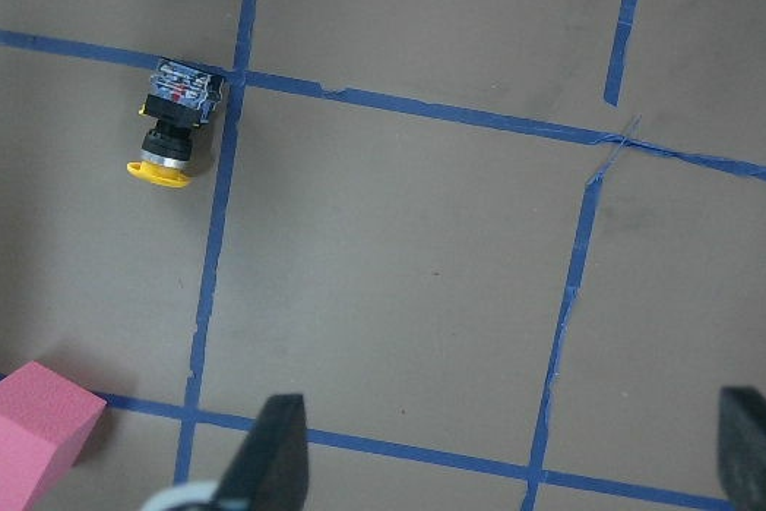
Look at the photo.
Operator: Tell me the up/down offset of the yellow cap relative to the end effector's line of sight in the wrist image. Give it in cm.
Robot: up 2.5 cm
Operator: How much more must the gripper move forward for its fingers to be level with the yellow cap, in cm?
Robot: 26.2 cm
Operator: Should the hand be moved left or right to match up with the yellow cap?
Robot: left
